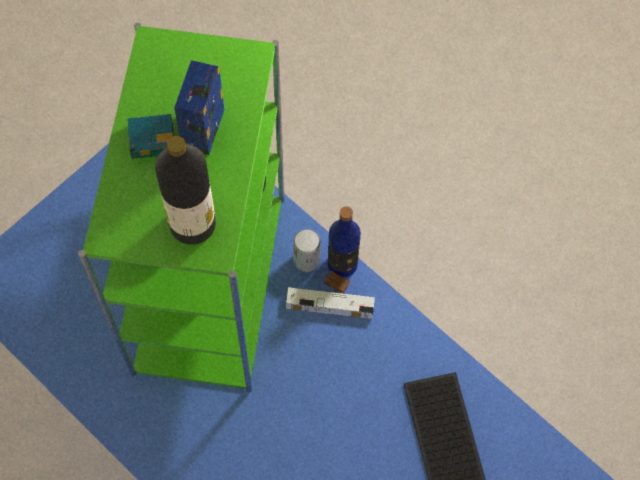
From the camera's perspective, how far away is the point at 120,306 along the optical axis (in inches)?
116.78

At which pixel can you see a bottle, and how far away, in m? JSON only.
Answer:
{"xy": [186, 191], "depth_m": 2.043}

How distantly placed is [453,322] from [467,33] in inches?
44.44

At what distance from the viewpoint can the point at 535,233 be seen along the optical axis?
407.0 centimetres

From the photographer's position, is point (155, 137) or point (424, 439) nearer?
point (155, 137)

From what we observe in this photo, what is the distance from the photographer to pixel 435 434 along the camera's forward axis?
2.827 m

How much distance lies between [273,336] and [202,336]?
0.307 meters

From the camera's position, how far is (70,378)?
289.0 centimetres

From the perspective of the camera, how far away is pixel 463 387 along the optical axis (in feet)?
9.485

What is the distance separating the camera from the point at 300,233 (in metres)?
2.918

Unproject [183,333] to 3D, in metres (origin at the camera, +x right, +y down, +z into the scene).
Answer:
(-0.304, 0.208, 2.672)

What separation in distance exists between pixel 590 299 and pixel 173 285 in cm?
192.8

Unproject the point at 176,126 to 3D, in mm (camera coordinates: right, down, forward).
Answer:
(-280, -222, 2346)

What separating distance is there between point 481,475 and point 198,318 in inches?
29.65

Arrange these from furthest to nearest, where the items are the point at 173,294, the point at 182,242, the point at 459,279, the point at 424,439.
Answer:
the point at 459,279
the point at 424,439
the point at 173,294
the point at 182,242

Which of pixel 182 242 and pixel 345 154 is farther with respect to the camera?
pixel 345 154

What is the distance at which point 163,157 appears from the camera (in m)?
2.017

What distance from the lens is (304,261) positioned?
294.5 cm
